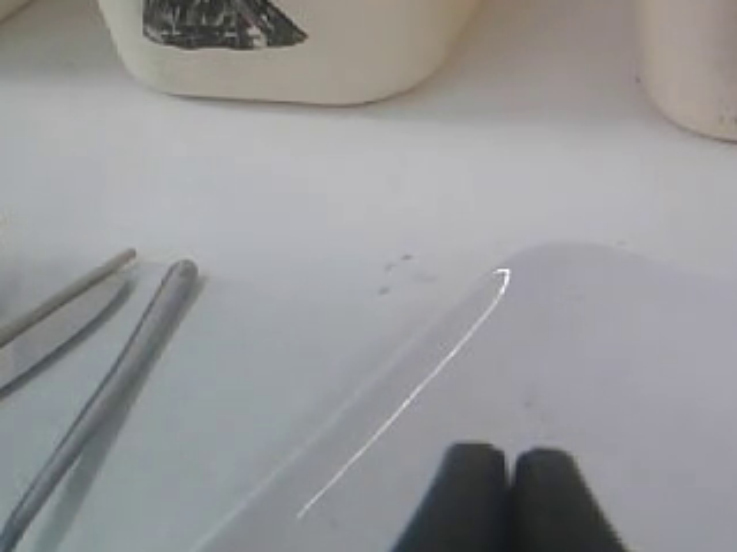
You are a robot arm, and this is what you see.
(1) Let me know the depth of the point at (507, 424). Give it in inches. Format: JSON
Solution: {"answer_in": 14.1}
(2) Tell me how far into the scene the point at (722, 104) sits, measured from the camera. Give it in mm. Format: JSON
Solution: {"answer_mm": 448}
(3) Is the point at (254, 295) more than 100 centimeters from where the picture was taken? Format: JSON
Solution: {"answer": false}
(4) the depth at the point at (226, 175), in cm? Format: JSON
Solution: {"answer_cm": 50.7}
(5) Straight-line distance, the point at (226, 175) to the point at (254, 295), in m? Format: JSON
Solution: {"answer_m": 0.091}
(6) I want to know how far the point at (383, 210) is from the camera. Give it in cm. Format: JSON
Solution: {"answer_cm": 46.6}
